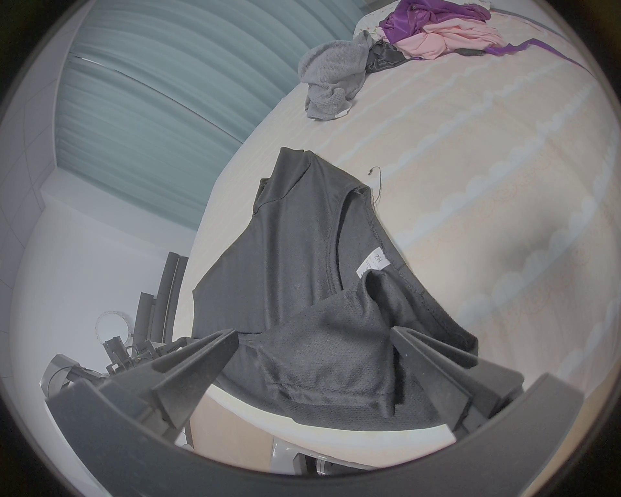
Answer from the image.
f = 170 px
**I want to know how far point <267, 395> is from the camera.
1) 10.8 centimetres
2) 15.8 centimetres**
2

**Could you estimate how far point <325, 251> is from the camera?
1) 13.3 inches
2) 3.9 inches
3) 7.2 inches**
3

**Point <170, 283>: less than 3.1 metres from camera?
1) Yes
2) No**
1

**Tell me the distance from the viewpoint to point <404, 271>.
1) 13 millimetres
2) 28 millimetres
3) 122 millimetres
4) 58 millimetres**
3

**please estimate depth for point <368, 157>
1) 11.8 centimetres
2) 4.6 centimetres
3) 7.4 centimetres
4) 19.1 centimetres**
4

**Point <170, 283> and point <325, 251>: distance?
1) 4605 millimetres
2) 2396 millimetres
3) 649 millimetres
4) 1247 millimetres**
2

